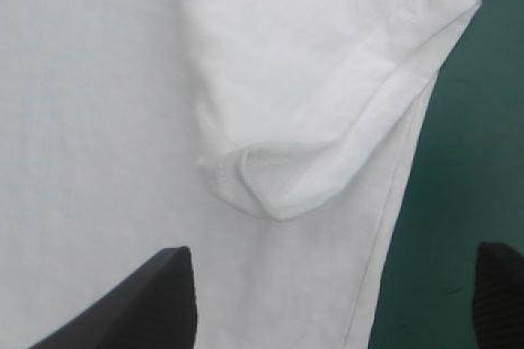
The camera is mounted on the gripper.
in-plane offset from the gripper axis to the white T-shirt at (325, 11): 0.1 cm to the left, 3.8 cm up
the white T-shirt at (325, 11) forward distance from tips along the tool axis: 16.8 cm
